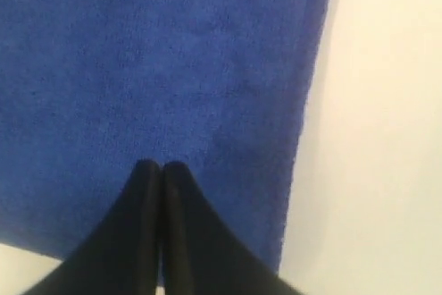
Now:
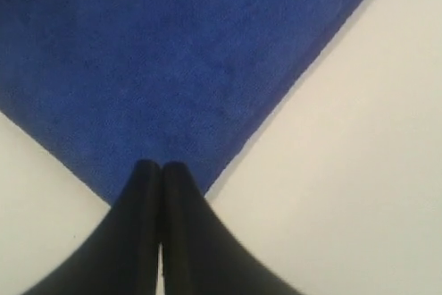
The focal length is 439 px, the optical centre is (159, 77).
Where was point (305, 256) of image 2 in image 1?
[366, 277]
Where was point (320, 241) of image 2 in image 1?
[379, 251]
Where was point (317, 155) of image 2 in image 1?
[327, 130]
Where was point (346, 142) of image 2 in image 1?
[361, 97]
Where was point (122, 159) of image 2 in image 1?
[67, 235]
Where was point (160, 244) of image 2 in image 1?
on the gripper
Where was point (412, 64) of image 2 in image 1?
out of view
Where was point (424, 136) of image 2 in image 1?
out of view
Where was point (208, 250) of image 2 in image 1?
on the gripper
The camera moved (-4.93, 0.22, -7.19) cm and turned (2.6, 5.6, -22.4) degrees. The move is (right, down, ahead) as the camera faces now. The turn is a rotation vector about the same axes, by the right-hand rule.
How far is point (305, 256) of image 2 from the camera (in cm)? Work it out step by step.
Match in image 1: (366, 277)
Lens distortion: small
Corrected for the turn = (366, 277) rotated by (-2.6, -5.6, 22.4) degrees = (228, 350)
Parallax in y = 350 − 256 = 94 px
Pixels from centre = 350 − 77 = 273 px
Depth = (focal length × move down − pixels from centre × move ahead) / parallax = (439 × 0.22 − 273 × (-7.19)) / 94 = (96.58 − (-1962.87)) / 94 = 2059.45 / 94 = 21.9 cm
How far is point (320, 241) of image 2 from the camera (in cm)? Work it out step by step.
Match in image 1: (379, 251)
Lens distortion: small
Corrected for the turn = (379, 251) rotated by (-2.6, -5.6, 22.4) degrees = (249, 330)
Parallax in y = 330 − 241 = 89 px
Pixels from centre = 330 − 77 = 253 px
Depth = (focal length × move down − pixels from centre × move ahead) / parallax = (439 × 0.22 − 253 × (-7.19)) / 89 = (96.58 − (-1819.07)) / 89 = 1915.65 / 89 = 21.5 cm
